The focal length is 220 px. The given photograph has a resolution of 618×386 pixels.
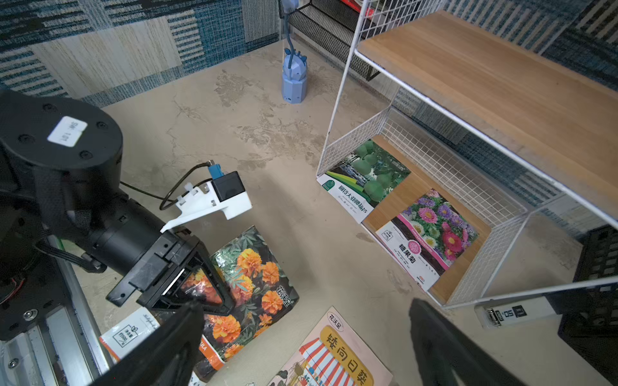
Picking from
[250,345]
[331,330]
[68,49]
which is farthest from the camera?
[68,49]

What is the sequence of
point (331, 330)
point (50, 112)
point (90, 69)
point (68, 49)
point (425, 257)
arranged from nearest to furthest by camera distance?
point (50, 112)
point (331, 330)
point (425, 257)
point (68, 49)
point (90, 69)

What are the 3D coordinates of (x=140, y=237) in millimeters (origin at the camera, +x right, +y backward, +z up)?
(-151, -199, -40)

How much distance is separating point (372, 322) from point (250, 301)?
20.0cm

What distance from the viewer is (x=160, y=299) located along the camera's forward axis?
20.3 cm

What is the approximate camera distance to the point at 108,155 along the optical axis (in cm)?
15.1

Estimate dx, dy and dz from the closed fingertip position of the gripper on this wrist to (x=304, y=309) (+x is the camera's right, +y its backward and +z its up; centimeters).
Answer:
(-0.2, -23.5, -11.8)

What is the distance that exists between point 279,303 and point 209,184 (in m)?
0.153

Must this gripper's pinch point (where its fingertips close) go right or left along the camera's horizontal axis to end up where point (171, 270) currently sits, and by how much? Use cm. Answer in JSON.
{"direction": "left", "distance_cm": 12.6}

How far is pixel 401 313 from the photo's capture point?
1.130 ft

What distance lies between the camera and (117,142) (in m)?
0.159

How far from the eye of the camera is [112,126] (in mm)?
163

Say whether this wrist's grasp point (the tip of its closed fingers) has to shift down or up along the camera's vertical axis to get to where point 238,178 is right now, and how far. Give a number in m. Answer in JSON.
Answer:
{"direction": "up", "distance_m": 0.064}

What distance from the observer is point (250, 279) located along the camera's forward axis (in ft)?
0.827

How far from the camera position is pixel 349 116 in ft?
1.856

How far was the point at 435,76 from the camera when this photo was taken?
0.721 ft

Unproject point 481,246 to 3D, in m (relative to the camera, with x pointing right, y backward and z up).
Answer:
(0.331, -0.408, -0.097)

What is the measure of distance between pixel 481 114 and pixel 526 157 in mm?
48

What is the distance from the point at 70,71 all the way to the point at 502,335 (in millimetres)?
942

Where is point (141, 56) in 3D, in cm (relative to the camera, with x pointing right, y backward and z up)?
(-40.3, -53.2, 30.9)

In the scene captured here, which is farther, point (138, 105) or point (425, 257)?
point (138, 105)

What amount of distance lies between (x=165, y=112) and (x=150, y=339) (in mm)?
544

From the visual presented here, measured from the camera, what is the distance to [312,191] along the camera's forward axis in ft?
1.432

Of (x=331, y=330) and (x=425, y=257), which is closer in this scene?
(x=331, y=330)

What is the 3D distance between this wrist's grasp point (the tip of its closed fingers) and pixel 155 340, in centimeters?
5.6

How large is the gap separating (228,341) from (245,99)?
488 mm

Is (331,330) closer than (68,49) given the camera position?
Yes
